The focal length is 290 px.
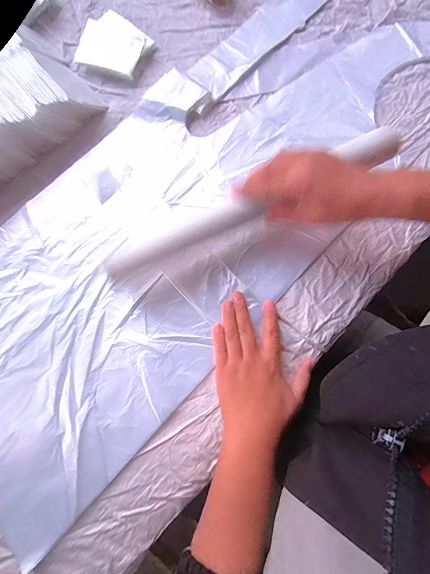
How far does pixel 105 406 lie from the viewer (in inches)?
12.56

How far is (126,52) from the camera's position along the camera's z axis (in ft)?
1.343

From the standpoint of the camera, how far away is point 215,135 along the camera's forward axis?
396mm

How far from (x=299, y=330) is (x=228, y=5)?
48.7cm

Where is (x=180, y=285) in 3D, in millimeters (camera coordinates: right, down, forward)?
(-41, -1, 349)

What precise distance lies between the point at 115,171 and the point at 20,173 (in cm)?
12.6

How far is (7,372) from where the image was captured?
0.327 m

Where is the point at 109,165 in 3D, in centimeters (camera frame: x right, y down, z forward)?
(-13.3, -15.3, 37.4)

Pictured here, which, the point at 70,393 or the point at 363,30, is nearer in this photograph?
the point at 70,393

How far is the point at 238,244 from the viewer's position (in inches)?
14.21

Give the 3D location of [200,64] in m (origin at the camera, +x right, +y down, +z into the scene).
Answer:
(-0.020, -0.311, 0.416)

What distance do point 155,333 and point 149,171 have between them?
20.8 cm

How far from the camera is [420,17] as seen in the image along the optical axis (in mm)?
430

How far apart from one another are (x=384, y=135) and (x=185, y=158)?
240 mm

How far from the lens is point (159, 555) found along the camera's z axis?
0.622m

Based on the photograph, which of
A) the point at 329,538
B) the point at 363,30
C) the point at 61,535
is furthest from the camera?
the point at 363,30

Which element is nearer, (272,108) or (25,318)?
(25,318)

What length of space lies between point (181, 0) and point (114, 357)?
0.530 m

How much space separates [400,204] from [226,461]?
0.949 ft

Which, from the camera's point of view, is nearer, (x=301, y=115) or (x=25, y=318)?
(x=25, y=318)

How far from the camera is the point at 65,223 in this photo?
367 mm

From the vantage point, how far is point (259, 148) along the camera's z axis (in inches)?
15.35

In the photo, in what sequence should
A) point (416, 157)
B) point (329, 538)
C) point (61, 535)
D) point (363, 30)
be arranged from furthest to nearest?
point (363, 30) → point (416, 157) → point (61, 535) → point (329, 538)
